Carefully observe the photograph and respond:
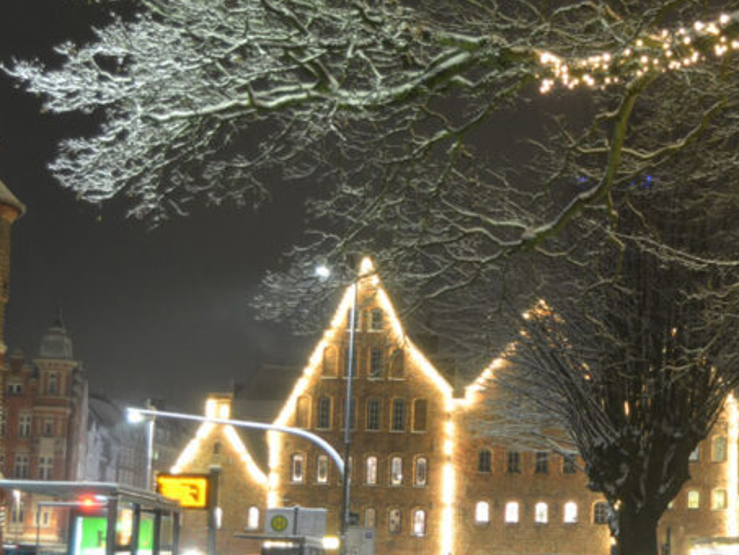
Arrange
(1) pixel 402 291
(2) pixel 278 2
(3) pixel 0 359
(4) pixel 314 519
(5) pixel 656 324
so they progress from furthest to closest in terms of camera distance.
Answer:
(3) pixel 0 359
(4) pixel 314 519
(5) pixel 656 324
(1) pixel 402 291
(2) pixel 278 2

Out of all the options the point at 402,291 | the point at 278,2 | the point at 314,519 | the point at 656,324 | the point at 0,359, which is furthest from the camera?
the point at 0,359

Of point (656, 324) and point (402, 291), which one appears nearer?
point (402, 291)

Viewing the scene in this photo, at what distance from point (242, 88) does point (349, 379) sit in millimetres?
28387

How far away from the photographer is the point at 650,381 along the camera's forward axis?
105ft

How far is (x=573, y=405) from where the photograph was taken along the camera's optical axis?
33986 millimetres

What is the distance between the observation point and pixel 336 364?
79821mm

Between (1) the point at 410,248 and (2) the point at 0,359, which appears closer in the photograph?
(1) the point at 410,248

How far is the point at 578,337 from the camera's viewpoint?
33582mm

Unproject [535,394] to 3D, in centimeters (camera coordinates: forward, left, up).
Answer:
(3911, -401, -281)

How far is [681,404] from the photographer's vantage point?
32.5m

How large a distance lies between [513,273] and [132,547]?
12374 mm

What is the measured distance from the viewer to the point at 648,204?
106ft

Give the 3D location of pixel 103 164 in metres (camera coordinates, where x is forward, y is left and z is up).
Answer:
(15.81, 2.49, 1.07)

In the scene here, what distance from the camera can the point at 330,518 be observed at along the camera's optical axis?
264 feet

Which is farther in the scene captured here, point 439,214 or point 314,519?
point 314,519

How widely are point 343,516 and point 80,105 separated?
26.6 m

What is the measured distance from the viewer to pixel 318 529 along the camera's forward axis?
4026cm

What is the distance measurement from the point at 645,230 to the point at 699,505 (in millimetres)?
48017

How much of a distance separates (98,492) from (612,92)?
27.1 ft

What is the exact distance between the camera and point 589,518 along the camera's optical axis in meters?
78.8

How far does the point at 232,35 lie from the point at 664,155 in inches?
182

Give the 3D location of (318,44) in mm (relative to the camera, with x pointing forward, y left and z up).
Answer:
(15264, 455, 2145)
